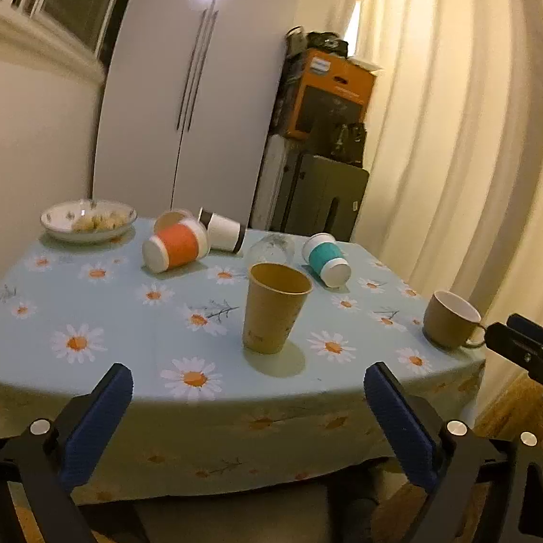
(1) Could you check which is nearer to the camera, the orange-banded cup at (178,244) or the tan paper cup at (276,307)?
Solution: the tan paper cup
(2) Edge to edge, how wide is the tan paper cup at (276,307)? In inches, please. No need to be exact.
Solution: 2 inches
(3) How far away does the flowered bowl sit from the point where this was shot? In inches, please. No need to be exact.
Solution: 20 inches
